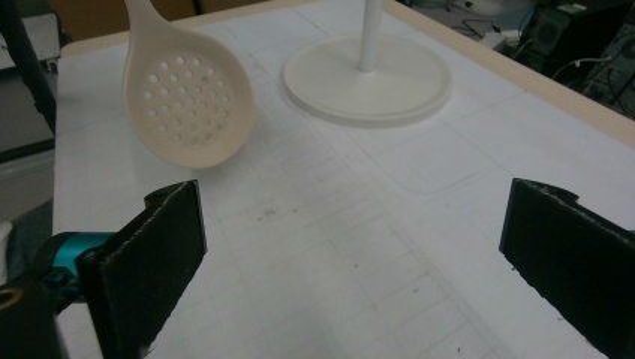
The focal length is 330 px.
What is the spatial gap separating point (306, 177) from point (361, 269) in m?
0.101

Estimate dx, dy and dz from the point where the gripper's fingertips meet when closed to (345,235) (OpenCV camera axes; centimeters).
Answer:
(1.3, 3.7, 14.1)

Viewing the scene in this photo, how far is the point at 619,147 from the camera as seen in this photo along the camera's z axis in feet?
1.036

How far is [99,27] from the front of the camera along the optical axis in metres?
1.562

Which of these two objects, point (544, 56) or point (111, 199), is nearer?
point (111, 199)

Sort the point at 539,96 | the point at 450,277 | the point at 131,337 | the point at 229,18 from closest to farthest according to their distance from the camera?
the point at 131,337 → the point at 450,277 → the point at 539,96 → the point at 229,18

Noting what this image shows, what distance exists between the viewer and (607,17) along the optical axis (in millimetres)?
1302

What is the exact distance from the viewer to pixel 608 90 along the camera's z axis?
1356 millimetres

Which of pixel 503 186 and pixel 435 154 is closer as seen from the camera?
pixel 503 186

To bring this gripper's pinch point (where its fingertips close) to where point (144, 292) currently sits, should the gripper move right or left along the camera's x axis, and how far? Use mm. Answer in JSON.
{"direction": "left", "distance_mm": 43}

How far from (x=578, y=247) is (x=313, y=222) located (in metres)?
0.203

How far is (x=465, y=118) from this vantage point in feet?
1.153

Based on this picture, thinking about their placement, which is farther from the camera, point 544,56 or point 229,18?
point 544,56

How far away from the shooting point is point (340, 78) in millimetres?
392

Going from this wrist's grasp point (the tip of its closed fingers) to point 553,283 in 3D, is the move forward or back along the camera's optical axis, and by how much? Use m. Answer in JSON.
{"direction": "back", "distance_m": 0.037}

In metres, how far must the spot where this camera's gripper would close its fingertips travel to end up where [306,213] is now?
0.159

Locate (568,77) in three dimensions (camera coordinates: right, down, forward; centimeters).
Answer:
(109.4, -44.5, 140.6)

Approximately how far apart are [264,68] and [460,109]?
25.1 centimetres

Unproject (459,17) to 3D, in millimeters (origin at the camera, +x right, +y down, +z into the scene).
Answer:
(910, -1040, 2075)

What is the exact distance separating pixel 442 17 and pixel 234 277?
2.328 m

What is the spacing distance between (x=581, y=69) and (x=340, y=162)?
5.221 feet

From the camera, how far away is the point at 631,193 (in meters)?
0.276

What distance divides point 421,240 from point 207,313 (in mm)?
162

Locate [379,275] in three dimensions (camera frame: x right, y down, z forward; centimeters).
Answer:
(4.4, 6.8, 22.9)

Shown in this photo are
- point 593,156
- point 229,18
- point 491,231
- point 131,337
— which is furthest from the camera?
point 229,18

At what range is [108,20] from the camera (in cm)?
156.1

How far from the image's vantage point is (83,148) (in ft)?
1.080
